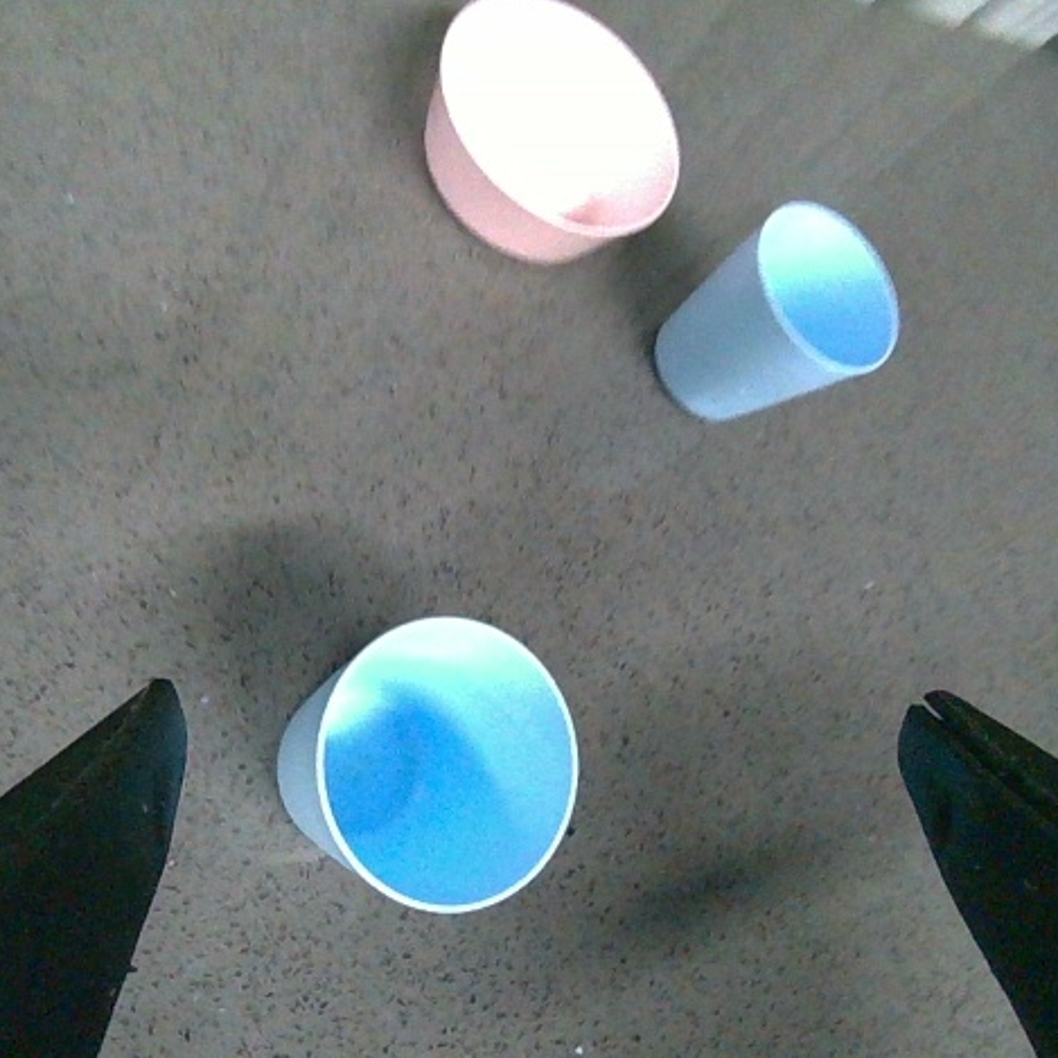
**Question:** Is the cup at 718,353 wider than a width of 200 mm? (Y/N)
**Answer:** N

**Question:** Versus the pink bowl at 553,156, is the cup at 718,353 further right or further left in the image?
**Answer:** right

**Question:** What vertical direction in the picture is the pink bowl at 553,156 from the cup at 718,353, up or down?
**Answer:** up

